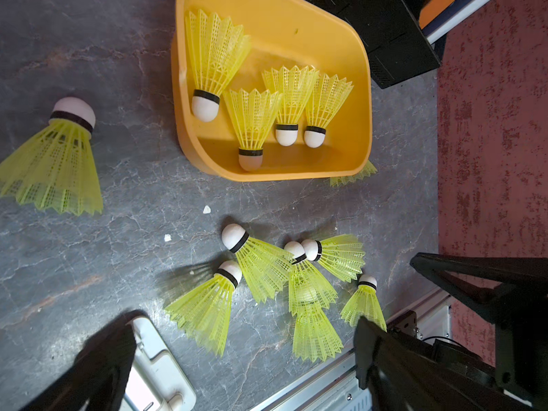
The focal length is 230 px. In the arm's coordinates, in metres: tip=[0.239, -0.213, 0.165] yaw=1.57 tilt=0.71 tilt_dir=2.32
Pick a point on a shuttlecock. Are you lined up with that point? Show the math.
Shuttlecock: at (48, 174)
Spot straight below the gripper: (160, 259)
Gap right in the image ≈ -0.077 m
Gap up in the image ≈ 0.068 m
Image right, in the arm's axes = (cos(yaw), sin(yaw)) = (cos(1.57), sin(1.57)) = (0.001, 1.000)
Image up, in the arm's axes = (-sin(yaw), cos(yaw)) = (-1.000, 0.001)
Move = gap right × image right + gap up × image up = -0.077 × (0.001, 1.000) + 0.068 × (-1.000, 0.001) = (-0.068, -0.077) m
Target = tip + move = (0.239, -0.213) + (-0.068, -0.077) = (0.171, -0.290) m
Length of the move = √((-0.068)² + (-0.077)²) = 0.103 m
Lined up (within 0.02 m)? 0.103 ≥ 0.02, so no
